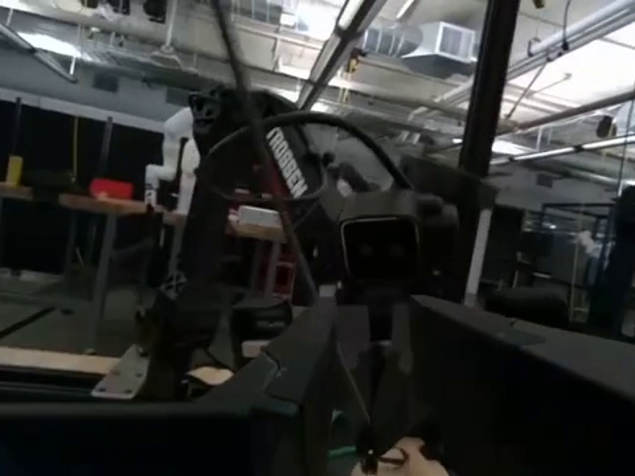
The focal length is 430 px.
Where along the depth axis is pixel (7, 32), counting from the camera (cm)? Just the number.
Answer: 416
Depth comparison between pixel (29, 255) and pixel (483, 95): which is farther?
Answer: pixel (29, 255)
Depth estimate for pixel (389, 196), please. (in cm) Just the number.
Answer: 27
How far is pixel (37, 24) from where the picture was taken (cm)? Just the number.
Answer: 428
Could you check if pixel (520, 236) is closer to the camera than 1100 centimetres?
Answer: Yes.
More than 200 centimetres between the camera and pixel (380, 66)?
Answer: Yes.
What's the length of the vector from pixel (380, 66) to pixel (7, 32) (cm)? Just the number.
Answer: 364
